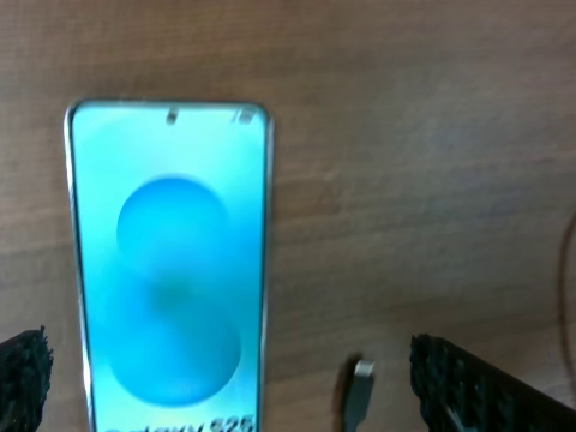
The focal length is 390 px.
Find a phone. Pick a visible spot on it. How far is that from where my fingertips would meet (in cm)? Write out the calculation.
Where the fingertips would meet: pixel (234, 354), depth ≈ 9.5 cm
Phone: pixel (169, 160), depth ≈ 13.8 cm
Forward = object depth - fingertip depth = 13.8 - 9.5 = 4.3 cm
Right of the fingertips ≈ -2.3 cm
Down from the fingertips ≈ -5.4 cm
Total distance = sqrt(forward^2 + right^2 + down^2) = sqrt(4.3^2 + (-2.3)^2 + (-5.4)^2) = 7.3 cm
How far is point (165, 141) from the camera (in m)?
0.14
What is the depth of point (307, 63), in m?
0.15
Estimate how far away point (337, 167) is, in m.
0.16
